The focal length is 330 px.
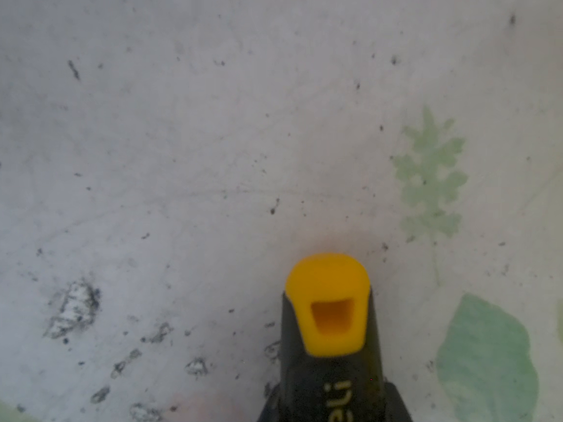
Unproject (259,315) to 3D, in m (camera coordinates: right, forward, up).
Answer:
(-0.006, 0.096, -0.028)

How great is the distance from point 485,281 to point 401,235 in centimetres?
2.9

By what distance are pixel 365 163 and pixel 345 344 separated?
0.151 ft

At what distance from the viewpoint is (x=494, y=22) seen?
0.08 meters

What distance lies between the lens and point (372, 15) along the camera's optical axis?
0.09 meters

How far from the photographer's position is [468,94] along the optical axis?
8.6cm

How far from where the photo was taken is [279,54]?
0.297ft

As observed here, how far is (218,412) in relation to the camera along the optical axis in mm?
99

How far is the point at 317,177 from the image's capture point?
92mm

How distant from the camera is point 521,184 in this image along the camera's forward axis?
0.281 feet

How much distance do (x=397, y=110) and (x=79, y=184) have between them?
0.09 metres

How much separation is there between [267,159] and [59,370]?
3.16 inches

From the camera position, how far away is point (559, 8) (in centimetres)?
8.2

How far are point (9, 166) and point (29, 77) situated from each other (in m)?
0.02

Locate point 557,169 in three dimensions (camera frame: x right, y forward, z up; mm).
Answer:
(81, 84, 11)

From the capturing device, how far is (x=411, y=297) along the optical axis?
0.09 m

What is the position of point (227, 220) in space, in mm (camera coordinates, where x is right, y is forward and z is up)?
(-14, 95, -3)

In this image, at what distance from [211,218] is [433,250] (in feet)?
0.21
